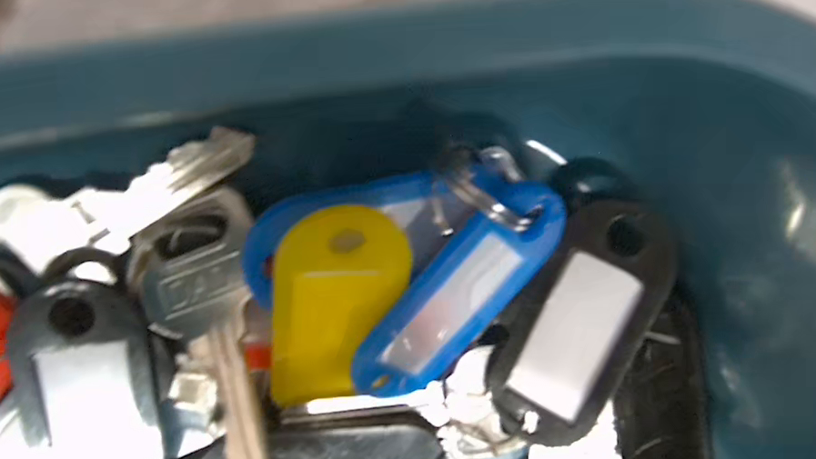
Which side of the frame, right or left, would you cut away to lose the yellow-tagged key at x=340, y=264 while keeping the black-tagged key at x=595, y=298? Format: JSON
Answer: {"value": "left"}
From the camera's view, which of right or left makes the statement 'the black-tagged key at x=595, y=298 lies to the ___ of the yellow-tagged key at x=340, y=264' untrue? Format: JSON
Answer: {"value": "left"}
